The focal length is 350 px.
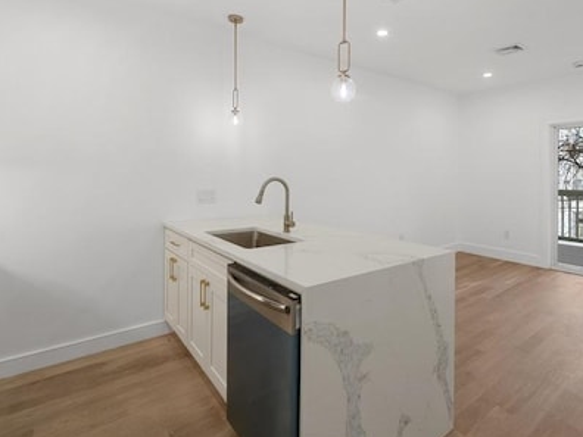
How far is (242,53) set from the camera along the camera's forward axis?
128 inches

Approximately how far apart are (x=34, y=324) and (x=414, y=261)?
102 inches

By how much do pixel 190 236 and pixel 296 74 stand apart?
220 cm

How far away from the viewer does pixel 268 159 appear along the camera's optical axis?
356cm

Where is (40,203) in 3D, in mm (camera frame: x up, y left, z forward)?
(133, 1709, 2638)

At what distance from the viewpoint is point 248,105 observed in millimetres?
3368

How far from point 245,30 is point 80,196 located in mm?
2003

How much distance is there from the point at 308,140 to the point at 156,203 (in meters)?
1.69

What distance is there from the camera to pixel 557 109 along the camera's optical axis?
167 inches

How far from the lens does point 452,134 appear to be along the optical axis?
538 cm

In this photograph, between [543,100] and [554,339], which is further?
[543,100]

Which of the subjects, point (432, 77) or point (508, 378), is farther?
point (432, 77)

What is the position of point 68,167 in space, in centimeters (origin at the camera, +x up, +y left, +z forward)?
(40, 158, 269)

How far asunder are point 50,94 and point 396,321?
2723 mm

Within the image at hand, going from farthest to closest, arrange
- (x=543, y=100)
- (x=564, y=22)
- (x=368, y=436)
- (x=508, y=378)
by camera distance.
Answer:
(x=543, y=100) > (x=564, y=22) > (x=508, y=378) > (x=368, y=436)

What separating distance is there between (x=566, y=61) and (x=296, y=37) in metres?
3.20

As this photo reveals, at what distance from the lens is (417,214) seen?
5.01 m

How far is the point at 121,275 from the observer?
2951 mm

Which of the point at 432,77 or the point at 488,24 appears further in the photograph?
the point at 432,77

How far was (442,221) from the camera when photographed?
536 cm

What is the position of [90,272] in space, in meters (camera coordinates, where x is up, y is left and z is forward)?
(-0.37, 1.46, 2.85)

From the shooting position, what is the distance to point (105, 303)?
292cm

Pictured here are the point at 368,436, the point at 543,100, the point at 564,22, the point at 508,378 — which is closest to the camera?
the point at 368,436
